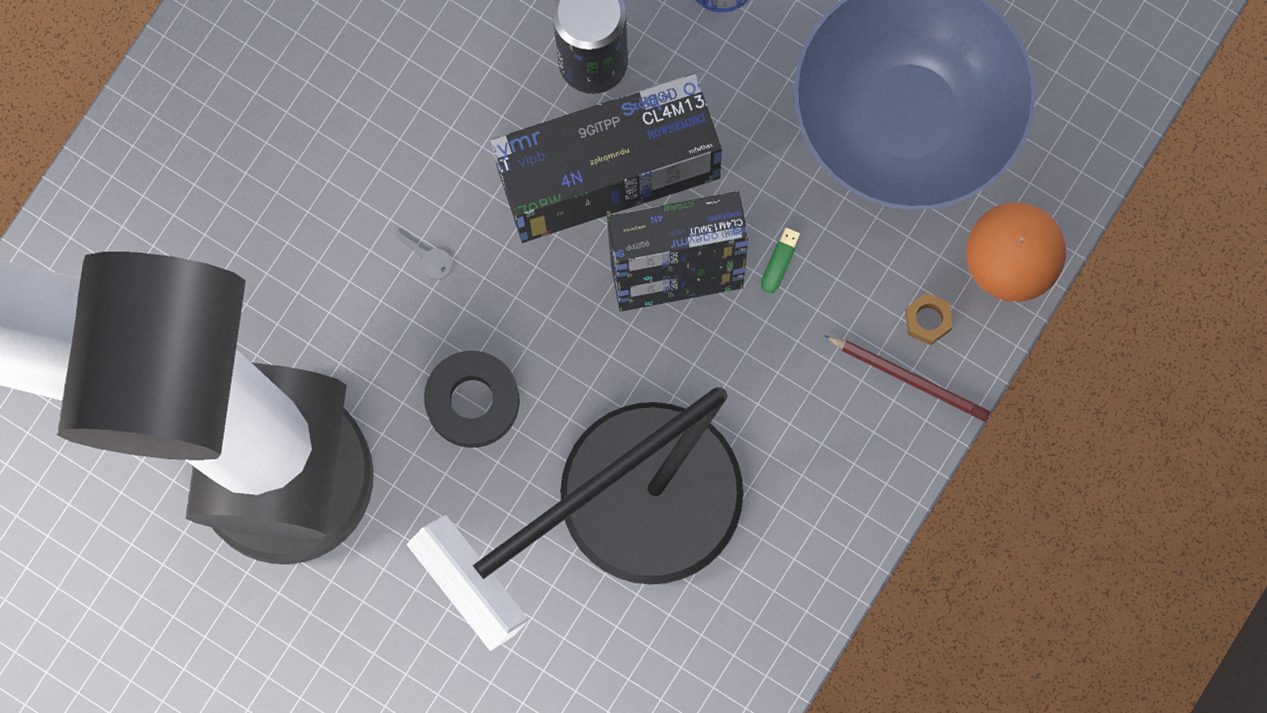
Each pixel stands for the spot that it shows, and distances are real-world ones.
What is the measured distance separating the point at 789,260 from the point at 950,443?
181 millimetres

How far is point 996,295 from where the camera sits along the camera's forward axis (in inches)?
98.65

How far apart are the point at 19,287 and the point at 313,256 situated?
483 millimetres

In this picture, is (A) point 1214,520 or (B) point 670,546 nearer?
(B) point 670,546

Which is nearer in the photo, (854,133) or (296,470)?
(296,470)

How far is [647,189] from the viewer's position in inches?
99.14

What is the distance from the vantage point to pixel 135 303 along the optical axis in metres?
2.018

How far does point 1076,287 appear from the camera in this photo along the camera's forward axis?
3.475 m

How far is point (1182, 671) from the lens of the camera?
3403mm

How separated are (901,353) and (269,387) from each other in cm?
52.9

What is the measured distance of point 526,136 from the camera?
97.39 inches

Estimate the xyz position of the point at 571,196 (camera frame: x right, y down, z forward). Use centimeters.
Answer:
(-4.5, -11.6, 246.5)

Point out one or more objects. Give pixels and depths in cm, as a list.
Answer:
- plug (779,260): 254.0 cm

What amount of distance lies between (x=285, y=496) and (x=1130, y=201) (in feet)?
4.551

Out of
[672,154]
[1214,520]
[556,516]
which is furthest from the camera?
[1214,520]

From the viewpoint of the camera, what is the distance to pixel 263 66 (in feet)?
8.471

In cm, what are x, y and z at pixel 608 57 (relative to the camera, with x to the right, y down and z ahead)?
(-1.8, -21.8, 248.3)

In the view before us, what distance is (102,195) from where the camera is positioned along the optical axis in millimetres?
2565
